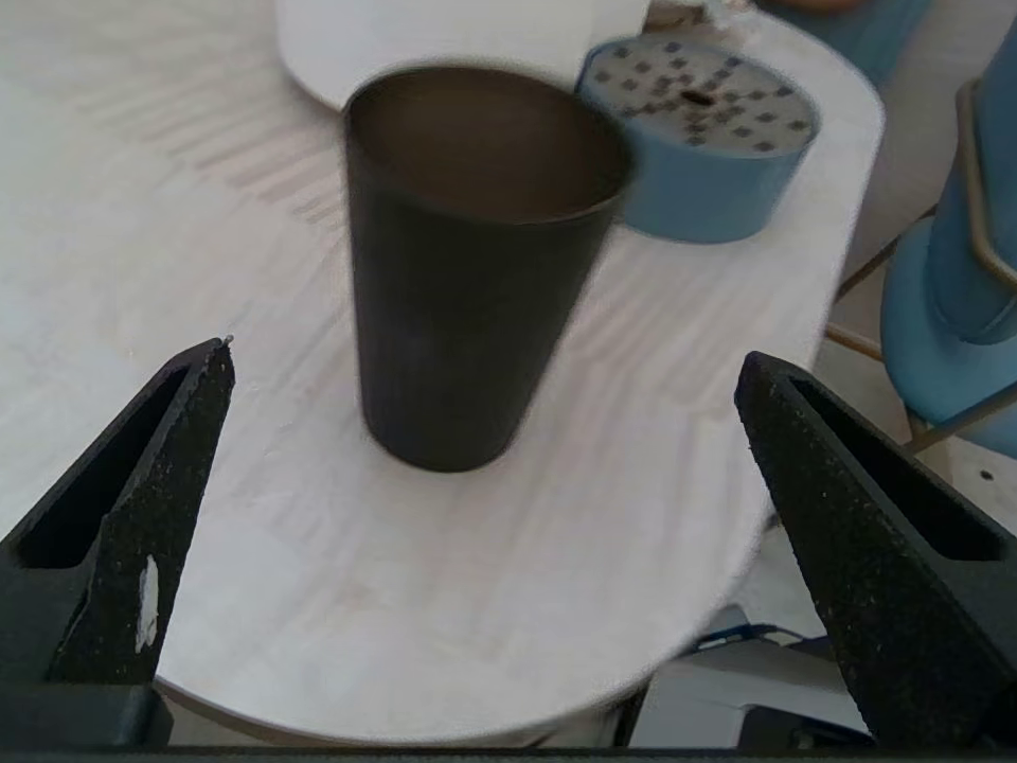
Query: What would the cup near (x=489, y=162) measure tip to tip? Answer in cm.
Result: around 12.1 centimetres
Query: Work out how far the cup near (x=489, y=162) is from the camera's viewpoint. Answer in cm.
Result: Estimated at 20.5 centimetres.
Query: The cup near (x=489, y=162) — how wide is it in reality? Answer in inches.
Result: My estimate is 2.5 inches.
